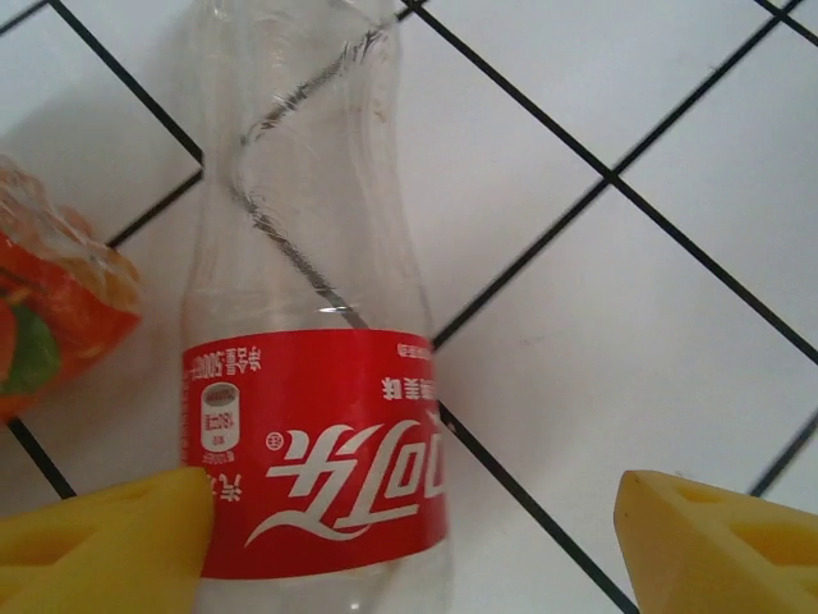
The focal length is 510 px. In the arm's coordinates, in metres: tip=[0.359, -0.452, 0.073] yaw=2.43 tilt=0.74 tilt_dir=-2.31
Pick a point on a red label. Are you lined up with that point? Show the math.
Red label: pixel (321, 434)
Where the gripper would land if lowered straight down: (413, 491)
Error right in the image: about -0.017 m
Error up in the image: about 0.010 m
Image right, in the arm's axes = (cos(yaw), sin(yaw)) = (cos(2.43), sin(2.43)) = (-0.757, 0.653)
Image up, in the arm's axes = (-sin(yaw), cos(yaw)) = (-0.653, -0.757)
Move = error right * image right + error up * image up = -0.017 * (-0.757, 0.653) + 0.010 * (-0.653, -0.757) = (0.006, -0.019) m
Goal = tip + move = (0.359, -0.452) + (0.006, -0.019) = (0.365, -0.471) m
Distance to move = sqrt(0.006^2 + (-0.019)^2) = 0.01992 m
Lined up (within 0.02 m)? 0.01992 < 0.02, so yes
